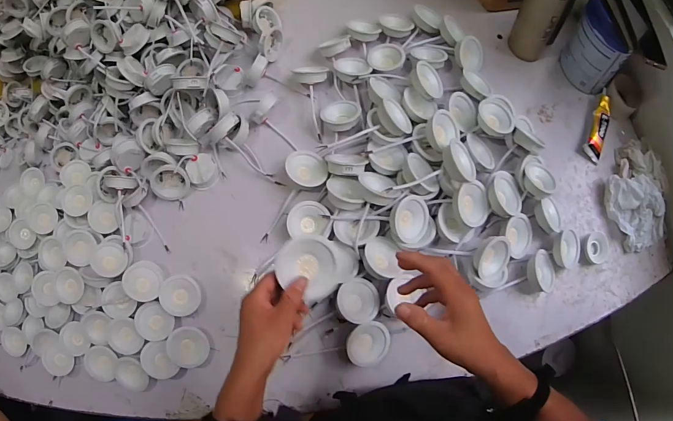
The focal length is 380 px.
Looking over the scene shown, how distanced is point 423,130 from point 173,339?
0.546m

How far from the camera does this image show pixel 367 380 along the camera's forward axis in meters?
0.572

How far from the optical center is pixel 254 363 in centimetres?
35.3

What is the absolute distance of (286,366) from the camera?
0.581 m

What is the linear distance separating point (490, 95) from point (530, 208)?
0.708ft

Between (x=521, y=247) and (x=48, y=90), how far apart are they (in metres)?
1.045

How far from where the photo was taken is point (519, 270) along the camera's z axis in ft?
1.981

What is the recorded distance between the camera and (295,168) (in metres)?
0.628

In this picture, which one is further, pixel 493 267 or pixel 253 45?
pixel 253 45

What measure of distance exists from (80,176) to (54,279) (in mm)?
231

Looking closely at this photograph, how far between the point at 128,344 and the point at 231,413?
1.219ft

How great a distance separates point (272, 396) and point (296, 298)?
0.281 m

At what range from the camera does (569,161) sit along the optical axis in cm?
64.6

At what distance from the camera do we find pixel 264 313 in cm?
37.8

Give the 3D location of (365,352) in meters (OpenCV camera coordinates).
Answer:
(0.053, 0.221, 0.563)

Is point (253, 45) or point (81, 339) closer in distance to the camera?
point (81, 339)

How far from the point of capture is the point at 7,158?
687mm

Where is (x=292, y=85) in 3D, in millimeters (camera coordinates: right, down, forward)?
(-79, -238, 692)

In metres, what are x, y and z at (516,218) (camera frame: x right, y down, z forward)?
(0.303, 0.021, 0.580)

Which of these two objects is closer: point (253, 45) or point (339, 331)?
point (339, 331)

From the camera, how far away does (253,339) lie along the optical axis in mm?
361
